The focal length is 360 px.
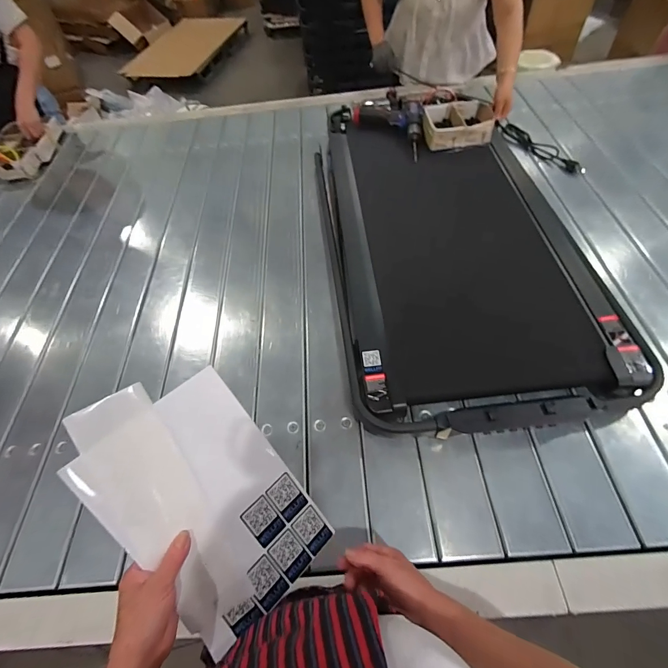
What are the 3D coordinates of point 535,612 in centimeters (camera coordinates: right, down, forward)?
(28.6, 39.4, 50.3)

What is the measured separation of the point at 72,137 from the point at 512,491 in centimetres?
203.4

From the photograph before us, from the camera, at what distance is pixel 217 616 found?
38.6 cm

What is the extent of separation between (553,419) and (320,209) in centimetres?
77.8

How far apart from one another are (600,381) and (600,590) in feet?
1.060

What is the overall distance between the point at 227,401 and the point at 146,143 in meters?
1.381

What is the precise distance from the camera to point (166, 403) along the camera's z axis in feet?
1.306

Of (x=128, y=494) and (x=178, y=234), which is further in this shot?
(x=178, y=234)

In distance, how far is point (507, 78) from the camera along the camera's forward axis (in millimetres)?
1130

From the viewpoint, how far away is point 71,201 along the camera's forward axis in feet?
3.988

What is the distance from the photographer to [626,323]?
0.681 m

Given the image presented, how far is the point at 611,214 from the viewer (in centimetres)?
97.9

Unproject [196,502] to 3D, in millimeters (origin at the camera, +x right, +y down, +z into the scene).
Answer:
(-153, 188, 396)

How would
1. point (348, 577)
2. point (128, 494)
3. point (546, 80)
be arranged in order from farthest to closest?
point (546, 80), point (348, 577), point (128, 494)

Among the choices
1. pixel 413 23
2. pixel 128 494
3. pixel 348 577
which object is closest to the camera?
pixel 128 494

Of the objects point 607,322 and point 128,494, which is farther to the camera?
point 607,322

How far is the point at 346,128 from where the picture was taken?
1.126 meters

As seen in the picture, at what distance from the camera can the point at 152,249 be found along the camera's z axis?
101.4 cm

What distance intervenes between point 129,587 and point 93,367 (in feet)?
1.984

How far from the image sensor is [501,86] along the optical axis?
113.5cm

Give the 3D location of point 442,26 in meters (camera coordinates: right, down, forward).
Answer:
(0.387, -1.096, 1.270)

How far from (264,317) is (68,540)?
21.26 inches

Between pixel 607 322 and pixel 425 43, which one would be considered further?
pixel 425 43
